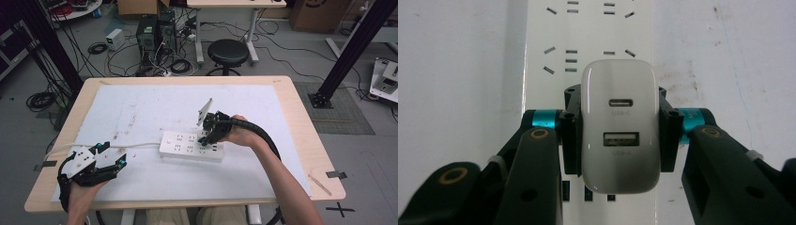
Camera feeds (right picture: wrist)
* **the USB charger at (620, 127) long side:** 6.0 cm
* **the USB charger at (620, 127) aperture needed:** 3.3 cm
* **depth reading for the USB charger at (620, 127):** 8.8 cm
